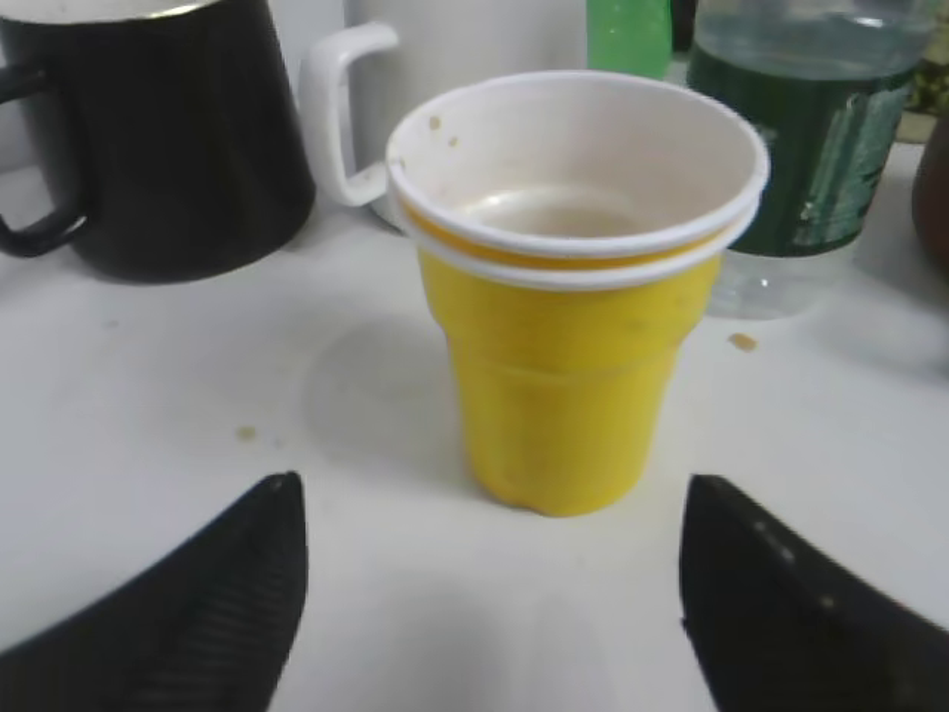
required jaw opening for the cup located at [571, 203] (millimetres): 60
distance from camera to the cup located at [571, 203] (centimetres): 17.8
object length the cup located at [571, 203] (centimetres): 8.8
